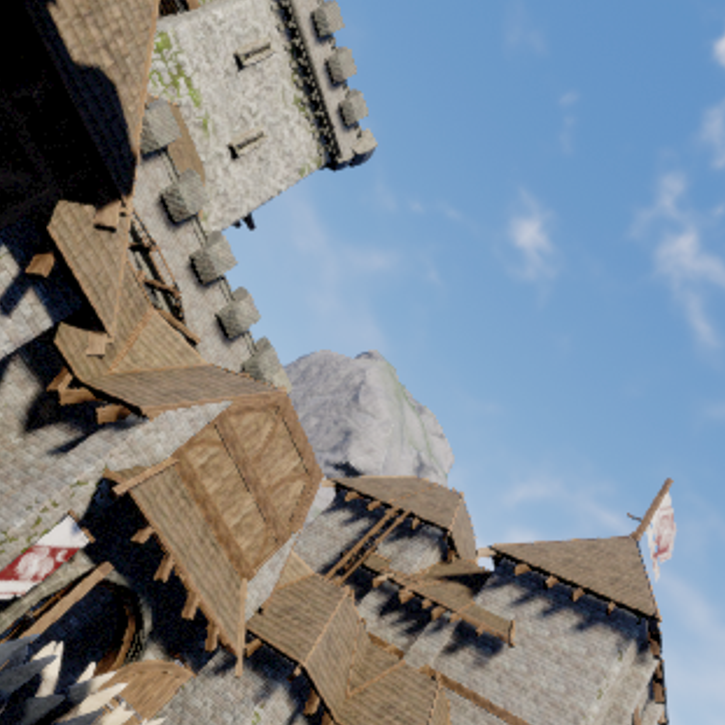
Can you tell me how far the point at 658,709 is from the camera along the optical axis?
27094mm

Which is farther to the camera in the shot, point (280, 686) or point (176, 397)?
point (280, 686)

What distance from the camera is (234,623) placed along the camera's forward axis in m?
18.3

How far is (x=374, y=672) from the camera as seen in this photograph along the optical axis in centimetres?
2471

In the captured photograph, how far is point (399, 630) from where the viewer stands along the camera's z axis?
92.3ft

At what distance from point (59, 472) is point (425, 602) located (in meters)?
16.4

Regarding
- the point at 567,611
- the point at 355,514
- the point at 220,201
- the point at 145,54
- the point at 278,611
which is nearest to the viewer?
the point at 145,54

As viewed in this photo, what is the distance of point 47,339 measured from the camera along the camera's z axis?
15273 millimetres

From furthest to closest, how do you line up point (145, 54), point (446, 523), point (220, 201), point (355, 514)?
1. point (220, 201)
2. point (355, 514)
3. point (446, 523)
4. point (145, 54)

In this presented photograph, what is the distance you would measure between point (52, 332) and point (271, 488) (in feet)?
21.3

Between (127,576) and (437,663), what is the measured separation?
14058 mm

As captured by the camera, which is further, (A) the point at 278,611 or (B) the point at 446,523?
(B) the point at 446,523

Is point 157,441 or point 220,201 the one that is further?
point 220,201

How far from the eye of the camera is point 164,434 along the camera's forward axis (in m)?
16.4

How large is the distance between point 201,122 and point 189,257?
9226 mm

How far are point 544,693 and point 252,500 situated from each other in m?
12.9

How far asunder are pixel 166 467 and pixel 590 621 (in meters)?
17.1

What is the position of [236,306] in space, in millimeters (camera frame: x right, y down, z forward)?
(-5484, -2594, 34852)

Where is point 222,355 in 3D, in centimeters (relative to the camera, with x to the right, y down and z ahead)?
(-621, -37, 3556)

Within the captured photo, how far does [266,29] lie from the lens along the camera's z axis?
39.7 meters

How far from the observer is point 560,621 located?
26.3 meters

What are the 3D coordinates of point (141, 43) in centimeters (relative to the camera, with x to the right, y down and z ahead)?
(-332, -493, 1188)

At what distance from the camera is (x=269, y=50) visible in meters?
39.9
